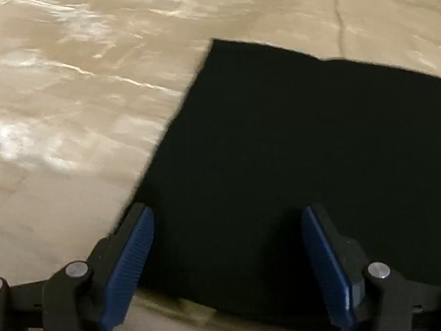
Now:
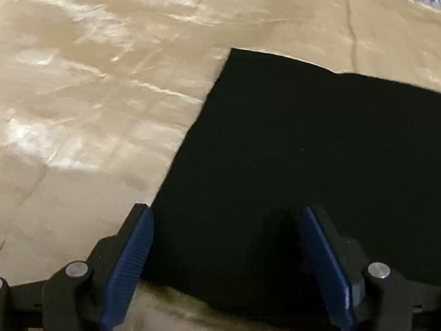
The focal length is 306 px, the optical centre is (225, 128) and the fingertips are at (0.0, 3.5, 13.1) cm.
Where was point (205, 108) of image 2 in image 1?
[186, 100]
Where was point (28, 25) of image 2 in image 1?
[14, 28]
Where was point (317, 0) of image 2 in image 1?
out of view
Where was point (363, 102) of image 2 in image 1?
[351, 88]
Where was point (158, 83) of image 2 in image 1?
[139, 78]
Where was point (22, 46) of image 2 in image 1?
[7, 49]
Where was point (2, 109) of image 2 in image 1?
out of view
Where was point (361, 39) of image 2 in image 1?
[349, 25]
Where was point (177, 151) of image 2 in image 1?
[158, 144]
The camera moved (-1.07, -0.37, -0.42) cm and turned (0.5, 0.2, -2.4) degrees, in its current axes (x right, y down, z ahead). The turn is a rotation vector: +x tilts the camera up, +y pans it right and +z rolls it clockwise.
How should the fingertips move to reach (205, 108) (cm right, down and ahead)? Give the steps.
In image 1: (186, 100)
Lens distortion: small
Without the rotation = (186, 100) rotated by (-0.5, -0.2, 2.4) degrees = (186, 101)
Shift in x = 186 − 205 = -19 px
Pixels from centre = 186 − 225 = -39 px
Depth = (focal length × move right − pixels from centre × move ahead) / shift = (306 × (-1.07) − (-39) × (-0.42)) / (-19) = (-327.42 − 16.38) / (-19) = -343.8 / (-19) = 18.1 cm
Right of the camera = (x − centre x) × depth / focal length = (205 − 225) × 18.1 / 306 = -1.2 cm
Down from the camera = (y − centre y) × depth / focal length = (108 − 128) × 18.1 / 306 = -1.2 cm
Offset = (right, down, depth) − fingertips = (-1.2, -1.2, 18.1) − (0.0, 3.5, 13.1) = (-1.2, -4.7, 5.0) cm
Would closing now pinch that exact spot? no
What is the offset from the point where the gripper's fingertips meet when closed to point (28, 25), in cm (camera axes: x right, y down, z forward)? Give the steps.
In image 1: (14, 28)
Lens distortion: too large to triangulate
Estimated depth ≈ 21.6 cm
Right of the camera ≈ -17.2 cm
Down from the camera ≈ -8.9 cm
Offset = (right, down, depth) − fingertips = (-17.2, -8.9, 21.6) − (0.0, 3.5, 13.1) = (-17.2, -12.4, 8.5) cm
Would closing now pinch that exact spot? no
